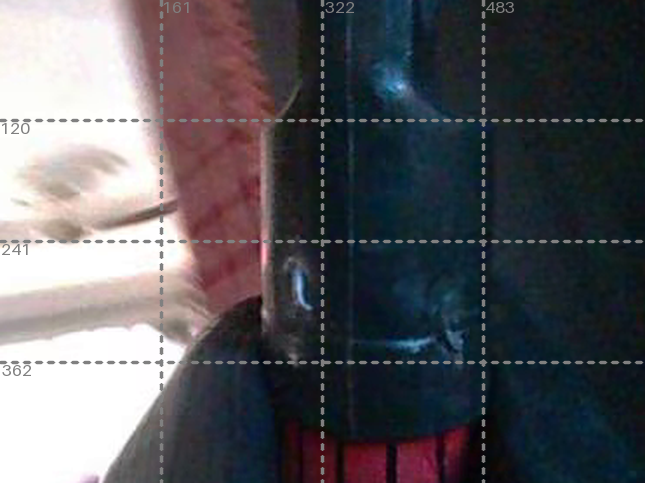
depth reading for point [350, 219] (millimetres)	65
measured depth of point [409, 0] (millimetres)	66
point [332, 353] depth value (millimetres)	66
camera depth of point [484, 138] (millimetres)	68
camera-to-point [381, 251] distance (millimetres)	64
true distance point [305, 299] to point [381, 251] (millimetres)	9
